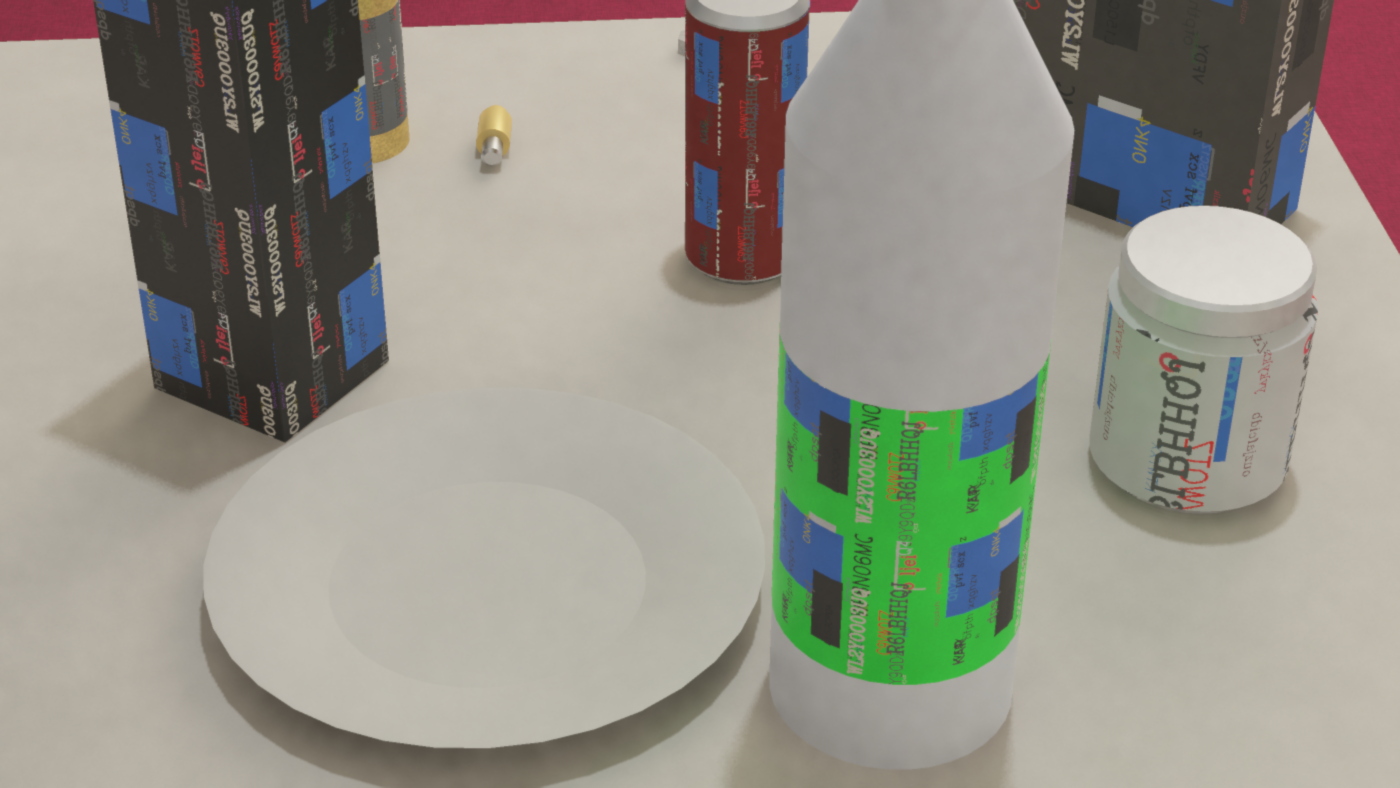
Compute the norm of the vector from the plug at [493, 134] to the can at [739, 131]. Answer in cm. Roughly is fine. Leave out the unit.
18
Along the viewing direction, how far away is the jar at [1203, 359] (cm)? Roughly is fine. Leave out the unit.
91
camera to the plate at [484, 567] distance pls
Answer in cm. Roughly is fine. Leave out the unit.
92
